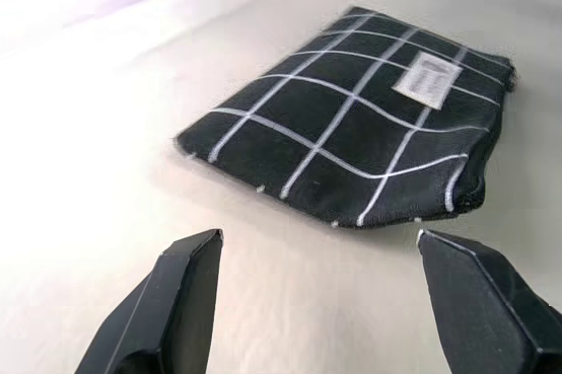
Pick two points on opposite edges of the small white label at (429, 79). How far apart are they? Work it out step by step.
Physical span ≈ 2.6 cm
Endpoints: (409, 68), (448, 89)
Span in the image = sqrt((448 - 409)^2 + (89 - 68)^2) = 44 px
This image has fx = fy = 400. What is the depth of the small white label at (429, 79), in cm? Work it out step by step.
Depth = focal length * physical span / span in the image = 400 * 2.6 / 44 = 23.6 cm
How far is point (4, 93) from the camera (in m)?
0.192
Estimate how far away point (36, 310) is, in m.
0.125
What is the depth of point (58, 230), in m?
0.145
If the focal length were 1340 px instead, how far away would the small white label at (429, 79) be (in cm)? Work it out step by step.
Depth = focal length * physical span / span in the image = 1340 * 2.6 / 44 = 79.2 cm
